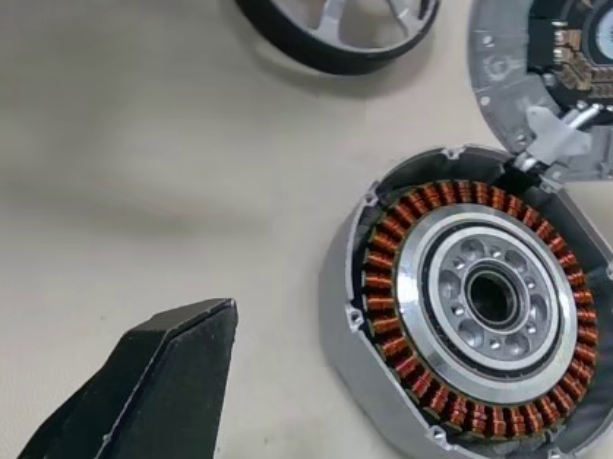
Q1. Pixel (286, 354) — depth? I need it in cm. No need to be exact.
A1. 17 cm

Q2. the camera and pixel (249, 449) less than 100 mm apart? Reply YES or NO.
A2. NO

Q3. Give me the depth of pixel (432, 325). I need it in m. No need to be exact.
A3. 0.15 m

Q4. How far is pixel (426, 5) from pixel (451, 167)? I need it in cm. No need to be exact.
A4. 9 cm

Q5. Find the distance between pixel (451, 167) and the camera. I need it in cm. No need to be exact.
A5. 18 cm

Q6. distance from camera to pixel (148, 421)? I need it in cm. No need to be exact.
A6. 7 cm

